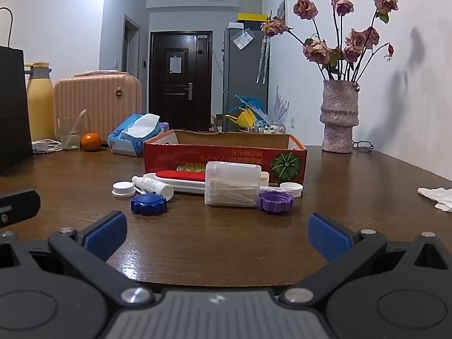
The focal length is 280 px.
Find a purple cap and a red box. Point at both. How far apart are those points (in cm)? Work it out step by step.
Purple cap: pixel (272, 201), depth ≈ 39.0 cm
Red box: pixel (280, 156), depth ≈ 52.3 cm
Difference across the image ≈ 7.4 cm
Depth difference = 52.3 − 39.0 = 13.3 cm
Straight-line distance = √(difference across the image² + depth difference²) = √(7.4² + 13.3²) = 15.2 cm
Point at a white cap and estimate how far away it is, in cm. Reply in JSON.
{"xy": [123, 189], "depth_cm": 44.1}
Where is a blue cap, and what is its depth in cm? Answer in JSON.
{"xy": [145, 205], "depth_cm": 37.6}
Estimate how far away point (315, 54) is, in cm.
70.7
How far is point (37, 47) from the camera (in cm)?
273.1
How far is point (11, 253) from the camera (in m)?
0.066
